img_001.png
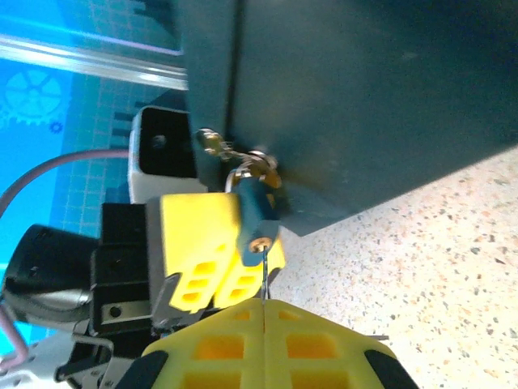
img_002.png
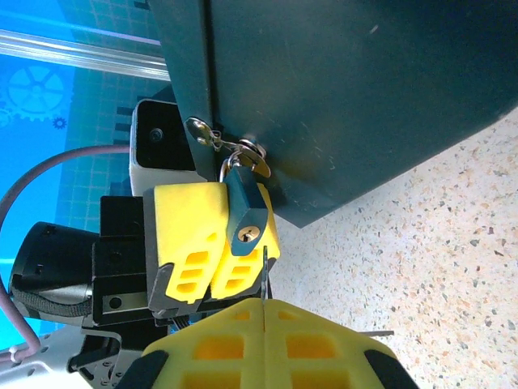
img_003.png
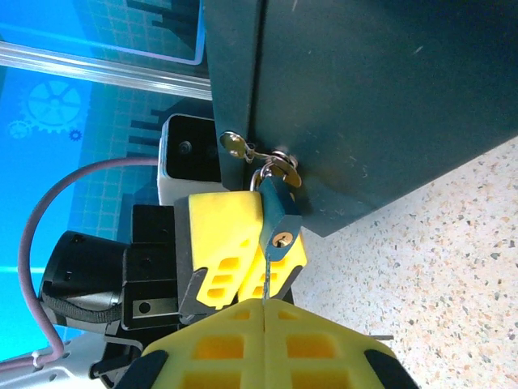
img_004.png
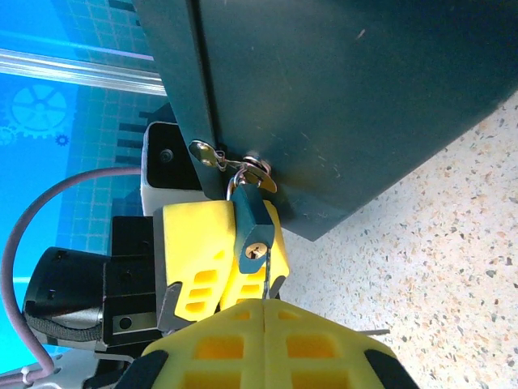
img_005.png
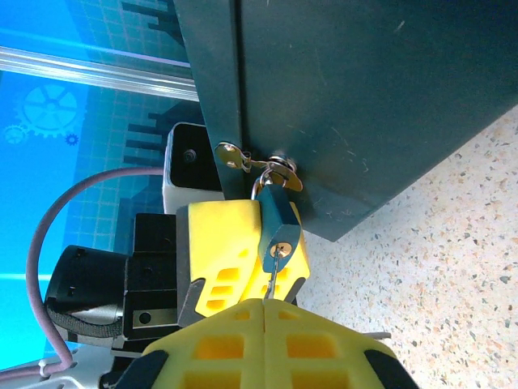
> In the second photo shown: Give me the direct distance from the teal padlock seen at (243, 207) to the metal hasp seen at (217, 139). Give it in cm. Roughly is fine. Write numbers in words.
Three centimetres.
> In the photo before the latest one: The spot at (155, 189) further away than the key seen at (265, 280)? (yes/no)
Yes.
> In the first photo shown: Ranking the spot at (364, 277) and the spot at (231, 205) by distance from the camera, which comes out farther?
The spot at (364, 277).
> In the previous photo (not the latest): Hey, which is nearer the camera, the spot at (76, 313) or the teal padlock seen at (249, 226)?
The teal padlock seen at (249, 226).
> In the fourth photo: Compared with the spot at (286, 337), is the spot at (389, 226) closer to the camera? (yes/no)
No.
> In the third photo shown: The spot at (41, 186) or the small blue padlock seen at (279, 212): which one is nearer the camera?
The small blue padlock seen at (279, 212).
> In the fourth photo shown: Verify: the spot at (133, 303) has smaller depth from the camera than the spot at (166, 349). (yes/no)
No.
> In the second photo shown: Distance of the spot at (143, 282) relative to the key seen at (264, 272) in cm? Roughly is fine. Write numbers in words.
Seven centimetres.
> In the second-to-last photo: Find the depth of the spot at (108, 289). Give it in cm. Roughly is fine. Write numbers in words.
Seventeen centimetres.
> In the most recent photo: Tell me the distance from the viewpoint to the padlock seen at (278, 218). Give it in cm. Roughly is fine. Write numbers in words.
Eleven centimetres.
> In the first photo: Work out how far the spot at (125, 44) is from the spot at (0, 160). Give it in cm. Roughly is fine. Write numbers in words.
Thirty-nine centimetres.
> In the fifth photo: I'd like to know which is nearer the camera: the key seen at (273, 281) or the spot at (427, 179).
The key seen at (273, 281).
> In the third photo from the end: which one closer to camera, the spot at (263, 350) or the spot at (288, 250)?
The spot at (263, 350).
